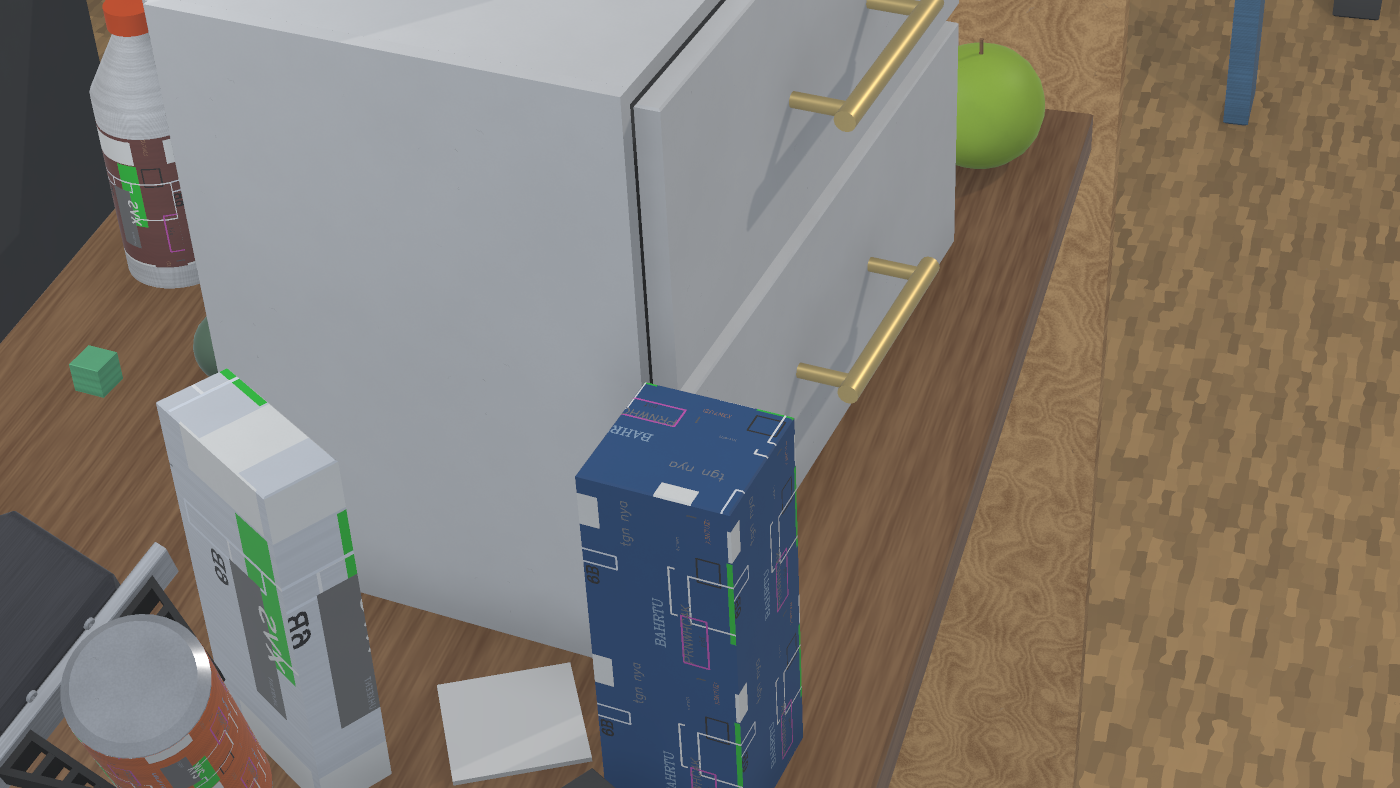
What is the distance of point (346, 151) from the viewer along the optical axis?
1088 mm

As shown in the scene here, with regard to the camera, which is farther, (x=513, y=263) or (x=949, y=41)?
(x=949, y=41)

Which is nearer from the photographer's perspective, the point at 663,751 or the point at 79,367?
the point at 663,751

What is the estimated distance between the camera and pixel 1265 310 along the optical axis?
2900mm

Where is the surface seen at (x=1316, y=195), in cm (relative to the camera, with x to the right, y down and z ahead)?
(75.9, -24.4, 308.4)

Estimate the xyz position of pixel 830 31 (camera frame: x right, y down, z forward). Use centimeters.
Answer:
(6.2, -17.2, 118.8)

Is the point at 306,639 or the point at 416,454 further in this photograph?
the point at 416,454

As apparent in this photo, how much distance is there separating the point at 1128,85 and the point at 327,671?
2.384 m

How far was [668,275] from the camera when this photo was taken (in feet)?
3.506

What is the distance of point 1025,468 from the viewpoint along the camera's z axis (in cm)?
184.6

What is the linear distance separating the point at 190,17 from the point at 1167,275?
203.7 cm

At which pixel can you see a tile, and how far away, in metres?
(513,723), 1.181 metres

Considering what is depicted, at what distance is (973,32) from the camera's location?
1638 mm

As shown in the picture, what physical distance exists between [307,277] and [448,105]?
13.9 centimetres

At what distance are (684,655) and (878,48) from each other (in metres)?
0.359

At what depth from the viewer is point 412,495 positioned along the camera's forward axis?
120.3cm

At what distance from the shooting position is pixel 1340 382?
9.146 feet

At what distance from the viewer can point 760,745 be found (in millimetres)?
1109
